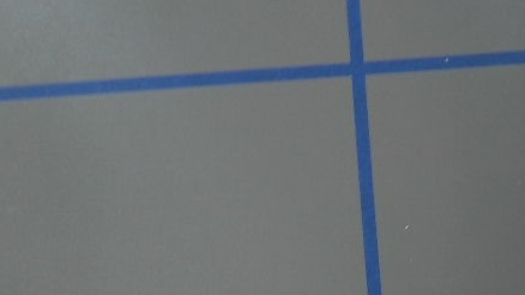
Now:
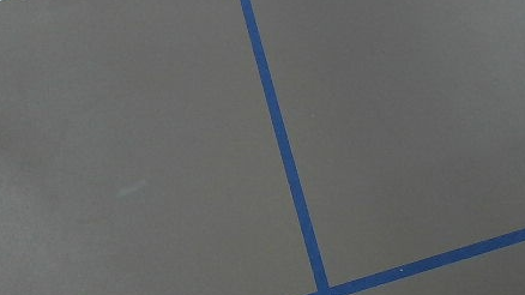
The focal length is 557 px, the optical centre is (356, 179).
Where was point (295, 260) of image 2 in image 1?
[332, 23]
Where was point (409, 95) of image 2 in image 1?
out of view
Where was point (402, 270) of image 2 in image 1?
[447, 60]
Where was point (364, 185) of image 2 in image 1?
out of view
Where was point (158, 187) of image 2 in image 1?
out of view
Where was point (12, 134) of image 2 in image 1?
out of view
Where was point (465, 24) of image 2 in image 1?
out of view
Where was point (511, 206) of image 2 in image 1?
out of view
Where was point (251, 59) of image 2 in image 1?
out of view
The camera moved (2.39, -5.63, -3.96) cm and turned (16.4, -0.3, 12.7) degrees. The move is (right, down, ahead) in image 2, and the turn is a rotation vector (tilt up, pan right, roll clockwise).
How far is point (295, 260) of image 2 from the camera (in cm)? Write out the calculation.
Same point in image 1: (332, 23)
Lens distortion: small
Corrected for the turn = (332, 23) rotated by (-16.4, 0.3, -12.7) degrees = (321, 193)
Parallax in y = 193 - 260 = -67 px
Pixels from centre = 193 - 179 = 14 px
Depth = (focal length × move down - pixels from centre × move ahead) / parallax = (557 × (-5.63) - 14 × (-3.96)) / (-67) = (-3135.91 - (-55.44)) / (-67) = -3080.47 / (-67) = 46.0 cm
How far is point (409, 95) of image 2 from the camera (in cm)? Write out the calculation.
Same point in image 1: out of view, so can't triangulate
Estimated depth ≈ 51.5 cm
